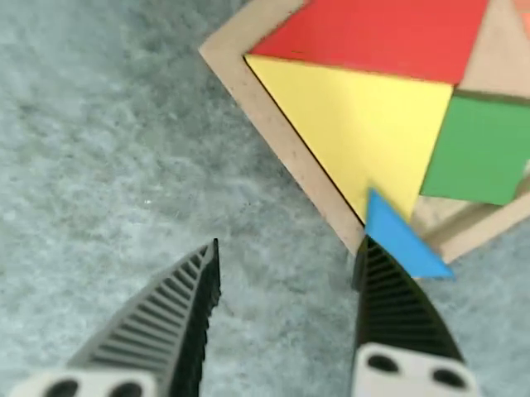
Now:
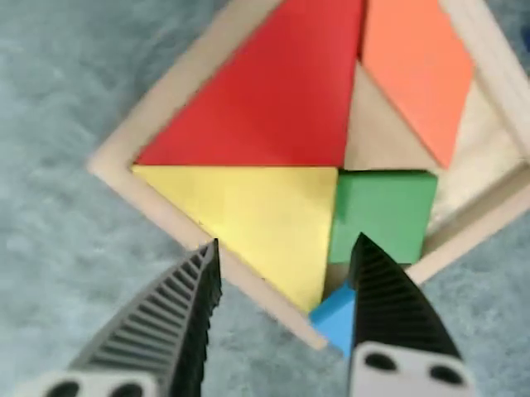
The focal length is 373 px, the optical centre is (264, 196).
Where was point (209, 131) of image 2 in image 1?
[335, 26]
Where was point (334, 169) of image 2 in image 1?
[450, 87]
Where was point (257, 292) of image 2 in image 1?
[339, 221]
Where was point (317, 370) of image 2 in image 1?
hidden
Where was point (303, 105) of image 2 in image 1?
[436, 9]
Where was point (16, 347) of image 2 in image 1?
[64, 264]
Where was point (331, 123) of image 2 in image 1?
[459, 33]
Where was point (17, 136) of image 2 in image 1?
[128, 12]
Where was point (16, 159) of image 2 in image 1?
[119, 38]
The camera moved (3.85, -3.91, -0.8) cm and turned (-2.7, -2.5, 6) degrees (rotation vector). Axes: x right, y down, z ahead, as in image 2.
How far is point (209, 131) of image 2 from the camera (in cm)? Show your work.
Match in image 1: (335, 26)
Lens distortion: small
Corrected for the turn = (335, 26) rotated by (2.7, 2.5, -6) degrees = (334, -5)
Disparity in y = -5 - 131 = -136 px
Pixels from centre = -5 - 196 = -201 px
Depth = (focal length × move down - pixels from centre × move ahead) / disparity = (373 × (-3.91) - (-201) × (-0.8)) / (-136) = (-1458.43 - 160.8) / (-136) = -1619.23 / (-136) = 11.9 cm
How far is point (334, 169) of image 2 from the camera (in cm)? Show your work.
Match in image 1: (450, 87)
Lens distortion: small
Corrected for the turn = (450, 87) rotated by (2.7, 2.5, -6) degrees = (460, 44)
Disparity in x = 460 - 334 = 126 px
Pixels from centre = 460 - 264 = 196 px
Depth = (focal length × move right - pixels from centre × move ahead) / disparity = (373 × 3.85 - 196 × (-0.8)) / 126 = (1436.05 - (-156.8)) / 126 = 1592.85 / 126 = 12.6 cm
